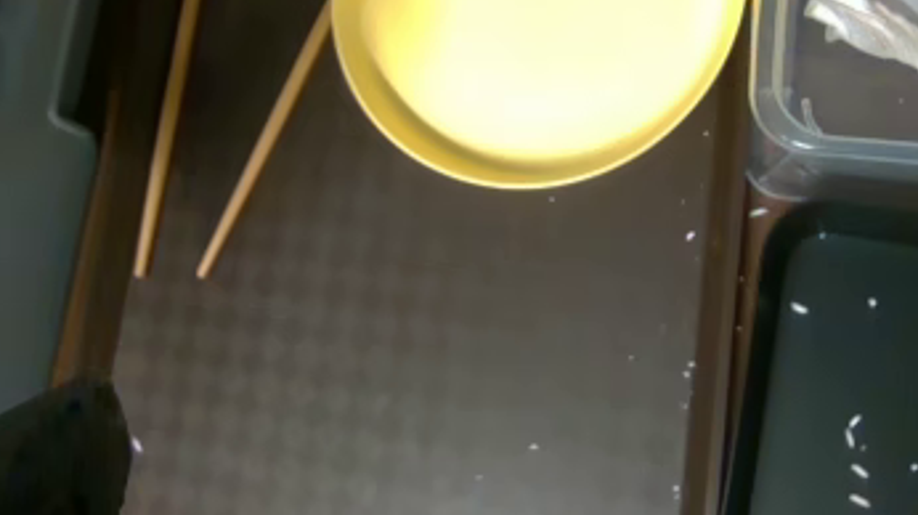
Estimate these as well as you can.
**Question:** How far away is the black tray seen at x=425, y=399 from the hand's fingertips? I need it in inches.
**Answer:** 11.4 inches

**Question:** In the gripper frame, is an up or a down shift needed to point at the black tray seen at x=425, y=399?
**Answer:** down

